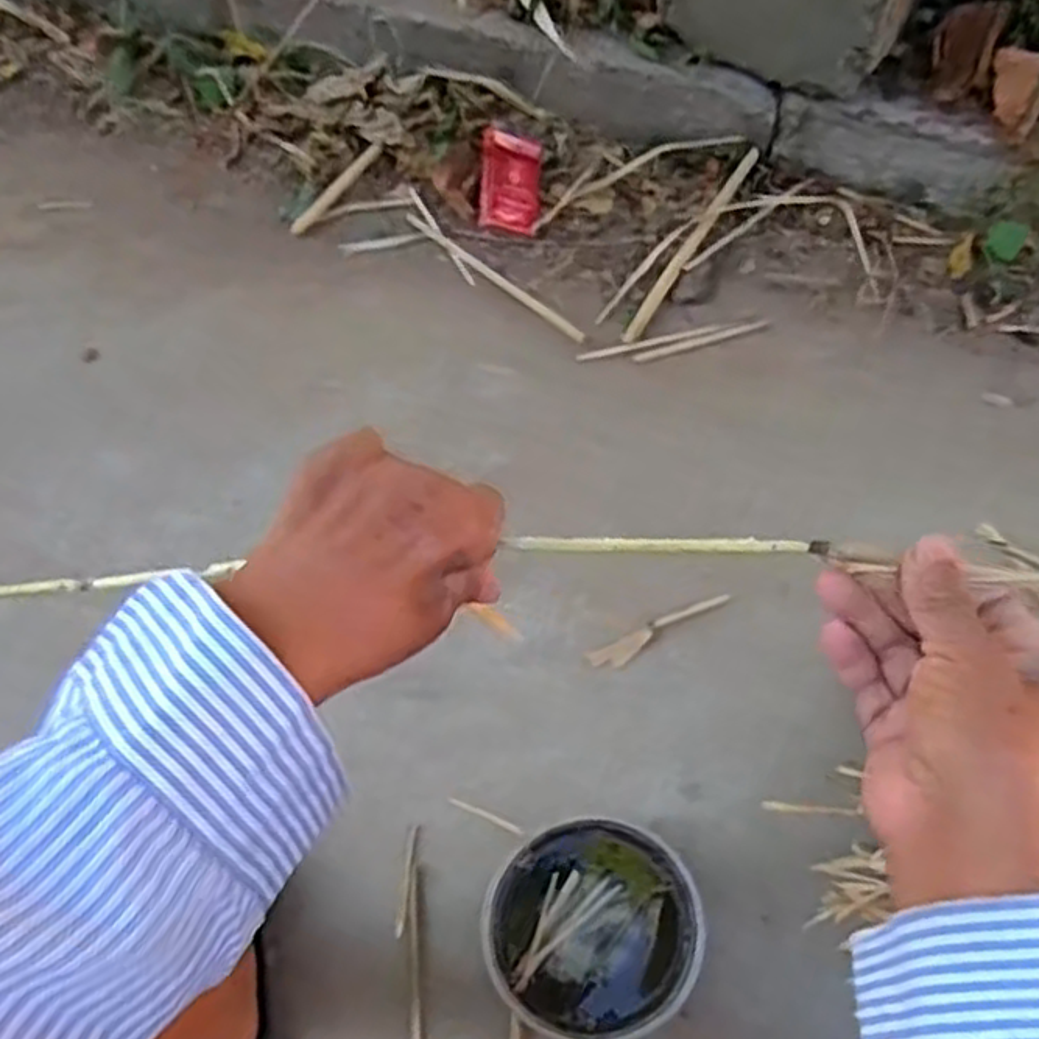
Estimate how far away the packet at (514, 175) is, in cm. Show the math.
Opposite edges: (511, 132), (504, 235)
Real size ≈ 10.1 cm
Size in the image = √((511 - 504)² + (235 - 132)²) = 103 px
Focal length ≈ 970 px
Depth = focal length × real size / size in the image = 970 × 10.1 / 103 = 95.1 cm
